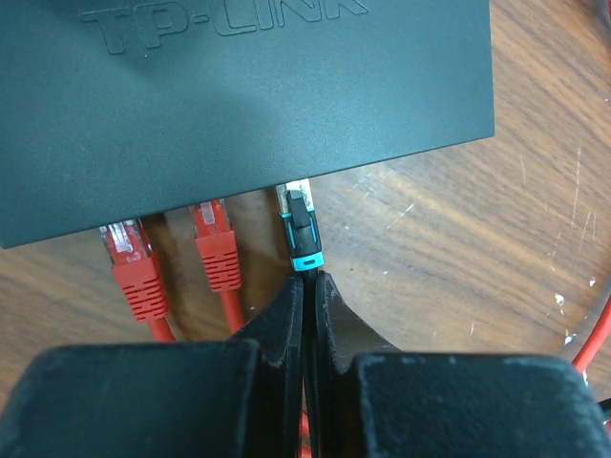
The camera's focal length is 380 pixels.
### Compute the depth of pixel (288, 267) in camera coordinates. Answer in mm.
I'd say 150 mm.

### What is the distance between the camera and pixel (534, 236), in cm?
Around 17.2 cm.

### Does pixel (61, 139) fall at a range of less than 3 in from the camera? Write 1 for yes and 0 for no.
0

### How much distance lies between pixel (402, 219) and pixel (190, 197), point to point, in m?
About 0.086 m.

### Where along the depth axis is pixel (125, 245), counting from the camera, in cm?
12.0 cm.

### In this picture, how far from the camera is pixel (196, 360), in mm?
Estimated at 33 mm.

